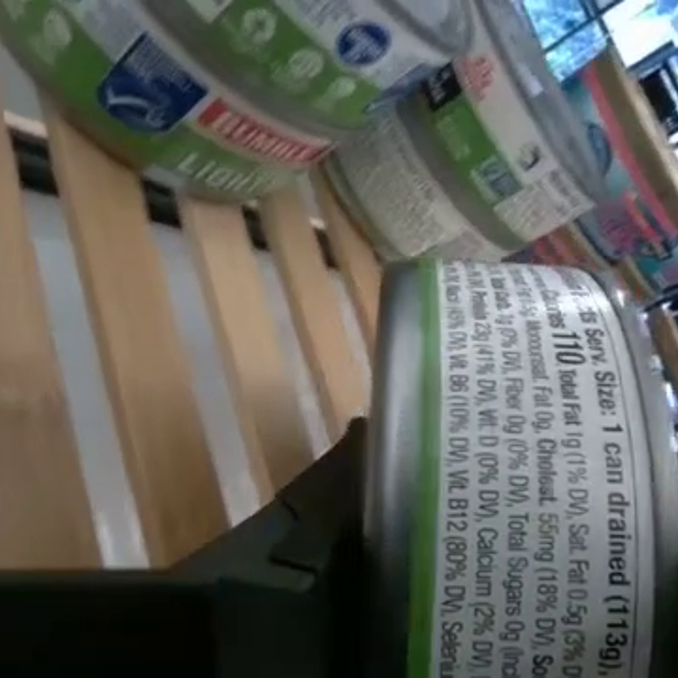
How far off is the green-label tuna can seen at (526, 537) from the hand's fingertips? About 4.7 centimeters from the green-label tuna can seen at (526, 537).
